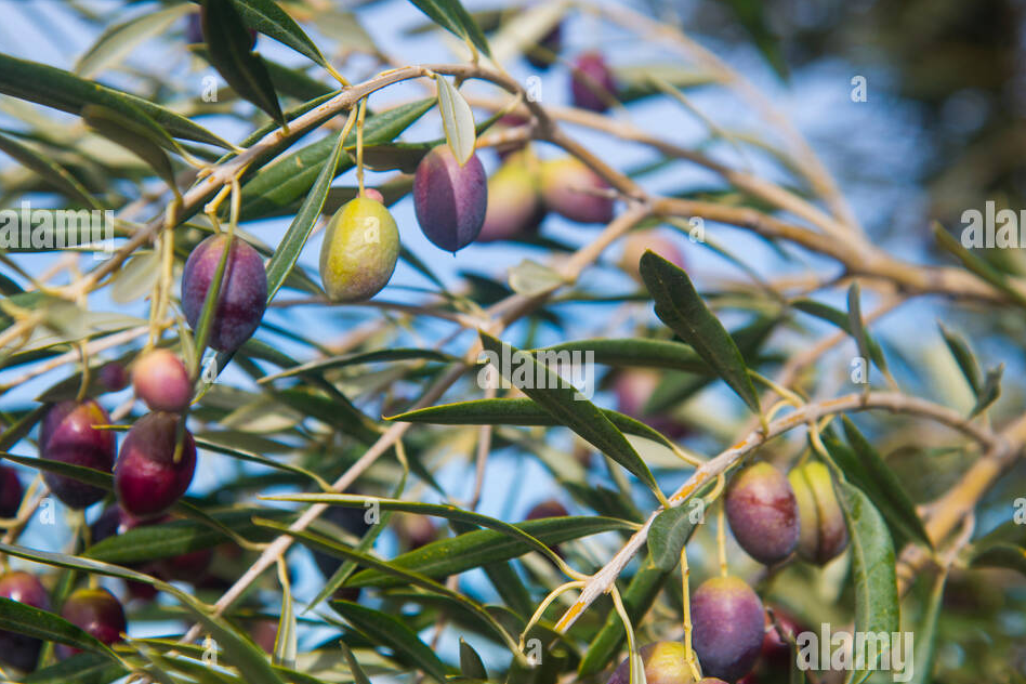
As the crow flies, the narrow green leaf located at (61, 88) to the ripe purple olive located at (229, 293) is 5.0 centimetres.
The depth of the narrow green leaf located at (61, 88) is 25.4 centimetres.
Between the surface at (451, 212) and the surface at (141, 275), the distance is 6.5 centimetres.
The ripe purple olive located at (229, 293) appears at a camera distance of 25.5 centimetres.
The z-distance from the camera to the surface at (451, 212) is 28.4 centimetres.
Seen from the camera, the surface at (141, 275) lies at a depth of 25.9 centimetres.
